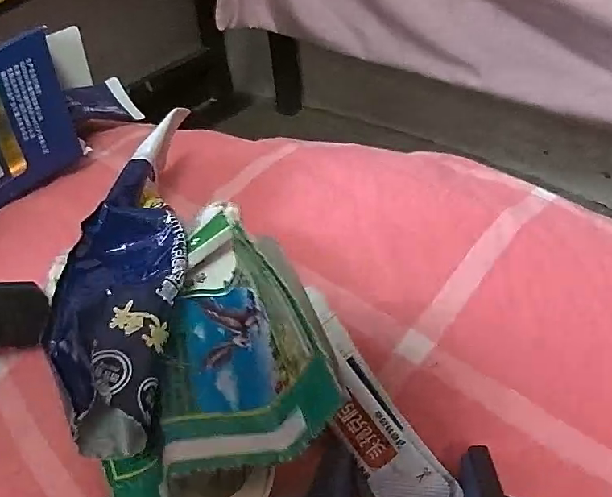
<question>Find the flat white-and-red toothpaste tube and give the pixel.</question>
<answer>380,441</answer>
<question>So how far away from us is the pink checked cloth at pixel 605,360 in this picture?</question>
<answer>Looks like 12.4 centimetres.</answer>
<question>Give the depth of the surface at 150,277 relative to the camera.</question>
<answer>Approximately 13.4 centimetres.</answer>
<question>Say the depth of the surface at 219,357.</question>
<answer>Looks like 11.8 centimetres.</answer>
